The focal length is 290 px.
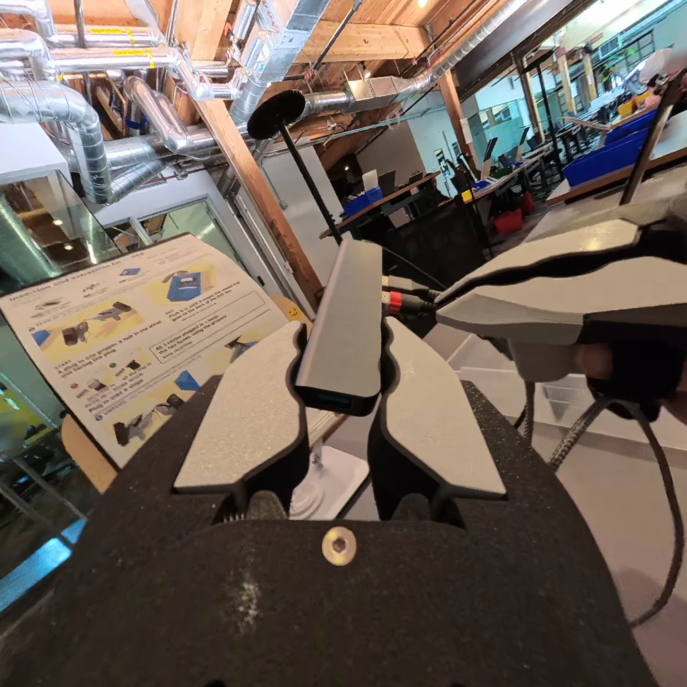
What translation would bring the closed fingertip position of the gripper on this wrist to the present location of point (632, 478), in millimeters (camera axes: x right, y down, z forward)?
(314, 155, 168)

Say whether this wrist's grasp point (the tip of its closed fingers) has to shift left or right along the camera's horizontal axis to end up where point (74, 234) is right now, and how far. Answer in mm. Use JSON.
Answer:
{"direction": "left", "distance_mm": 2592}

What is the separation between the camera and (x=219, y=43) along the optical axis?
257.9 centimetres

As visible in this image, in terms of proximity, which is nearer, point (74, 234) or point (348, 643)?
point (348, 643)

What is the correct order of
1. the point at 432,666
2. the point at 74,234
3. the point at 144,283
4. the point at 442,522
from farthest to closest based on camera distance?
the point at 74,234
the point at 144,283
the point at 442,522
the point at 432,666

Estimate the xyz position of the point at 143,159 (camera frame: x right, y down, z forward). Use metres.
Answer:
(-1.969, -1.811, 2.841)

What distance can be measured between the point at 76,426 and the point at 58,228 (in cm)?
519.5

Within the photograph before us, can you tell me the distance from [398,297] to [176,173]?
14.705 ft

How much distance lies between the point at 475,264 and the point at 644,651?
1.576 m

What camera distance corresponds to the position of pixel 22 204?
9.530 feet

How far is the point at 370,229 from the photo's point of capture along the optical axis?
293.9cm

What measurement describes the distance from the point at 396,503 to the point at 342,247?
0.362 m

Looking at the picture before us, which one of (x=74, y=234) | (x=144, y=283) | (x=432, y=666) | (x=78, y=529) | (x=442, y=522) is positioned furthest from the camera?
(x=74, y=234)

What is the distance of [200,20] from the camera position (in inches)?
83.36

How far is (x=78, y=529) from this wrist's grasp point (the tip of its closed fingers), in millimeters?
3626

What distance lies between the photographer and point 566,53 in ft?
15.690

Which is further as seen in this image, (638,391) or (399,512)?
(638,391)

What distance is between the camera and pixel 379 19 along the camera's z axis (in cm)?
410.4

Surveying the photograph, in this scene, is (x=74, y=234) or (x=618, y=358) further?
(x=74, y=234)

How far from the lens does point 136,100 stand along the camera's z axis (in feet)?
8.257

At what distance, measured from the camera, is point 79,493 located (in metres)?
3.375

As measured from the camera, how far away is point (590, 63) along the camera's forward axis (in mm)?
4714

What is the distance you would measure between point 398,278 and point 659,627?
1.099 feet

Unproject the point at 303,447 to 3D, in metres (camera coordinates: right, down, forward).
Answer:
(-0.010, 0.027, 0.074)

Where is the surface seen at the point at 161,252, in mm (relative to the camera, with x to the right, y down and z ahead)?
(-315, -158, 498)

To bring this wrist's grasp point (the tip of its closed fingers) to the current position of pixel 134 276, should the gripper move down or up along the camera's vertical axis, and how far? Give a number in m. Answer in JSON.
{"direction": "up", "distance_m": 0.095}

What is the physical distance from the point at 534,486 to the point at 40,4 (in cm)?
317.3
